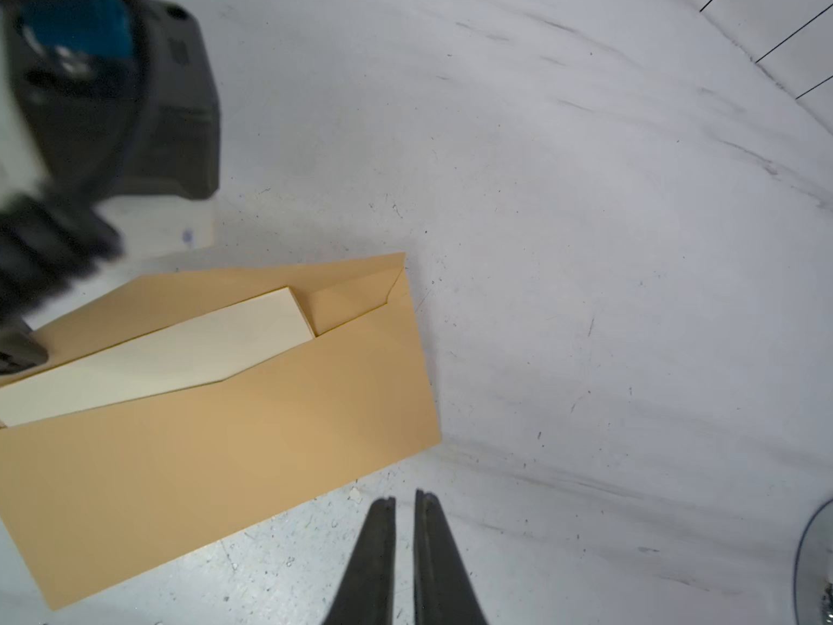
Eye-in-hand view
**Is the envelope at (117,487) less than 10 cm from where the fingers end? Answer yes or no.**
No

